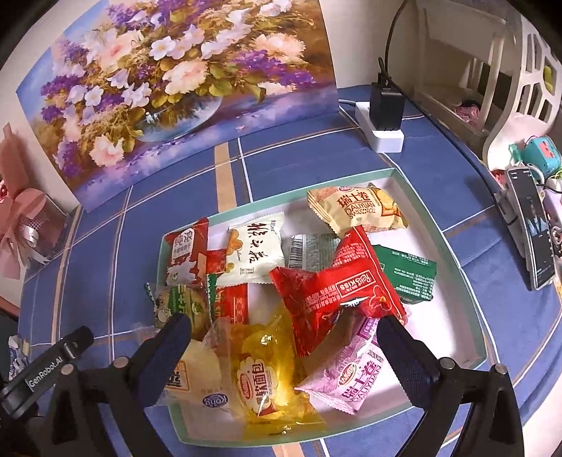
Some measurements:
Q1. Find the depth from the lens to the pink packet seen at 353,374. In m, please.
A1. Around 0.126 metres.

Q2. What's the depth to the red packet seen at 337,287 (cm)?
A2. I'd say 12.5 centimetres.

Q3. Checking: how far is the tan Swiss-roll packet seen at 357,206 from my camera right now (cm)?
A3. Close to 18.0 centimetres.

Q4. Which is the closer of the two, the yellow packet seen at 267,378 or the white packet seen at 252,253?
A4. That would be the yellow packet.

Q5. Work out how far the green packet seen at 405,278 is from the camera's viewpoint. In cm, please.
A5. Roughly 16.8 centimetres.

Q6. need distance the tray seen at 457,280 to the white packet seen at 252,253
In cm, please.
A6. About 20.4 centimetres.

